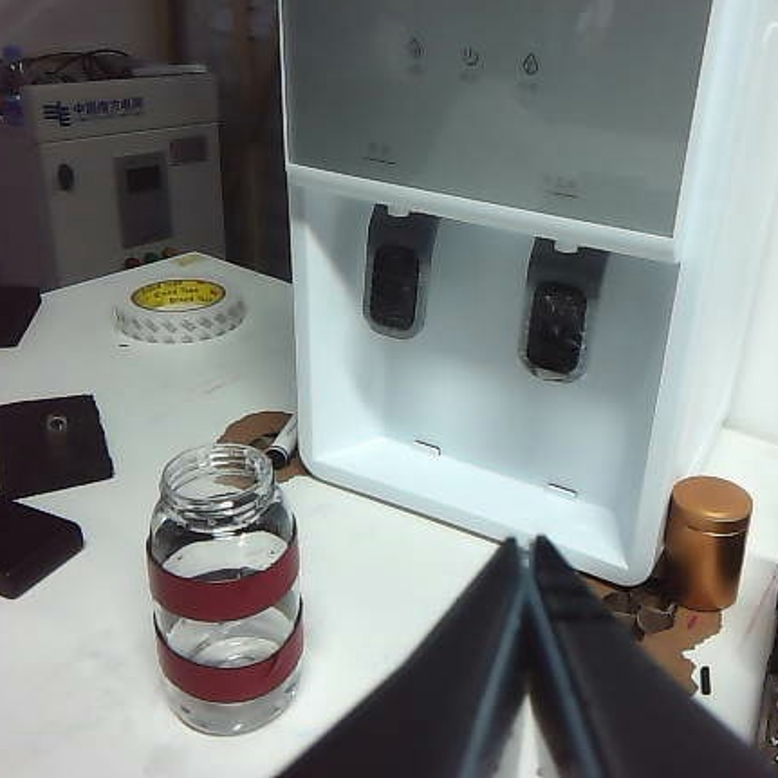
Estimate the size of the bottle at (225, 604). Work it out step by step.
Physical size ~ 13.3 cm
Edges: (216, 444), (233, 733)
Apparent size = sqrt((233 - 216)**2 + (733 - 444)**2) = 289 px
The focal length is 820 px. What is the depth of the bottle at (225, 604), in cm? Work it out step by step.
Distance = focal length * physical size / apparent size = 820 * 13.3 / 289 = 37.7 cm
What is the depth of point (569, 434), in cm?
50.0
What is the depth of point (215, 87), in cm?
195.8
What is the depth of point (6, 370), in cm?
67.5
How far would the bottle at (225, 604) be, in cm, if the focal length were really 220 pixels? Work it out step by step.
Distance = focal length * physical size / apparent size = 220 * 13.3 / 289 = 10.1 cm
